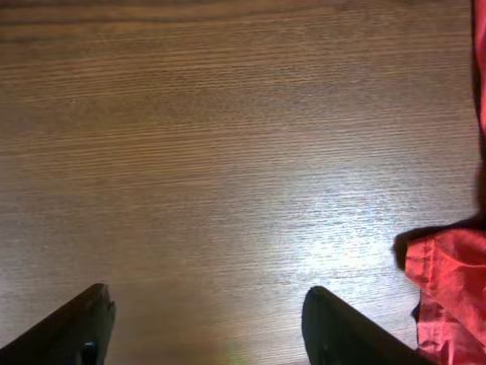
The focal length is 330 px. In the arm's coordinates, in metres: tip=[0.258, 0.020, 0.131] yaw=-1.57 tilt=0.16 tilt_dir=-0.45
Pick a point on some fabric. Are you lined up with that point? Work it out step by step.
Fabric: at (469, 267)
Going straight down, the gripper lands at: (193, 175)
Offset right in the image ~ 0.202 m
Offset up in the image ~ -0.065 m
Image right, in the arm's axes = (cos(yaw), sin(yaw)) = (cos(-1.57), sin(-1.57)) = (0.001, -1.000)
Image up, in the arm's axes = (-sin(yaw), cos(yaw)) = (1.000, 0.001)
Move = offset right * image right + offset up * image up = 0.202 * (0.001, -1.000) + (-0.065) * (1.000, 0.001) = (-0.065, -0.202) m
Target = tip + move = (0.258, 0.020) + (-0.065, -0.202) = (0.193, -0.182) m
Length of the move = sqrt((-0.065)**2 + (-0.202)**2) = 0.212 m
Lined up (within 0.02 m)? 0.212 >= 0.02, so no
